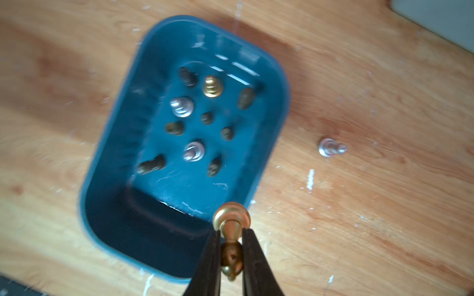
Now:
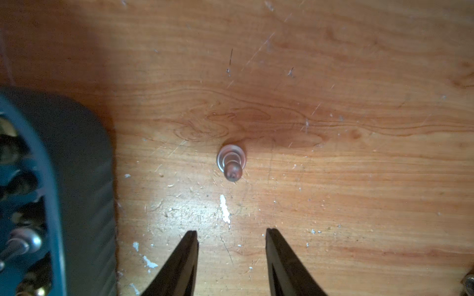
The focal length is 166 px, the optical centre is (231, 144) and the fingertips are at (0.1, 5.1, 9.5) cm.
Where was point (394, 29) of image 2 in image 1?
[435, 107]
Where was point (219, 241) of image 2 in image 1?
[299, 200]
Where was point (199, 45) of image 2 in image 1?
[328, 80]
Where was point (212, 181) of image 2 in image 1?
[308, 158]
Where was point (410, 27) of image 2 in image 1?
[444, 110]
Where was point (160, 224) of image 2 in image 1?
[267, 174]
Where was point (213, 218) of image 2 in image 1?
[301, 183]
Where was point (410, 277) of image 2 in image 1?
[422, 282]
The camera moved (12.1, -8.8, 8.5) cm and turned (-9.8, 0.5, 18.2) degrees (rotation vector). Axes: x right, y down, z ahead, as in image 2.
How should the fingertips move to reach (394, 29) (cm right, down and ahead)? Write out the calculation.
Same point in image 1: (435, 107)
Lens distortion: small
Without the rotation = (435, 107) rotated by (9.8, -0.5, -18.2) degrees = (422, 8)
Parallax in x = 422 − 394 = 28 px
Pixels from centre = 422 − 231 = 191 px
Depth = (focal length × move right − pixels from centre × move ahead) / parallax = (166 × 12.1 − 191 × 8.5) / 28 = (2008.6 − 1623.5) / 28 = 385.1 / 28 = 13.8 cm
Right of the camera ≈ 13.6 cm
Down from the camera ≈ -8.9 cm
From the fingertips = (right, down, depth) − fingertips = (13.6, -8.9, 13.8) − (0.1, 5.1, 9.5) = (13.5, -14.0, 4.3) cm
Would the fingertips close on that exact spot? no
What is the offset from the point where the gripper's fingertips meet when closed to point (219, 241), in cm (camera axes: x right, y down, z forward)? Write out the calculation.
Same point in image 1: (299, 200)
Lens distortion: small
Without the rotation = (299, 200) rotated by (9.8, -0.5, -18.2) degrees = (305, 148)
Parallax in y = 148 − 241 = -93 px
Pixels from centre = 148 − 144 = 4 px
Depth = (focal length × move down − pixels from centre × move ahead) / parallax = (166 × (-8.8) − 4 × 8.5) / (-93) = (-1460.8 − 34) / (-93) = -1494.8 / (-93) = 16.1 cm
Right of the camera ≈ -1.2 cm
Down from the camera ≈ 8.9 cm
From the fingertips = (right, down, depth) − fingertips = (-1.2, 8.9, 16.1) − (0.1, 5.1, 9.5) = (-1.3, 3.8, 6.6) cm
Would the fingertips close on that exact spot? no
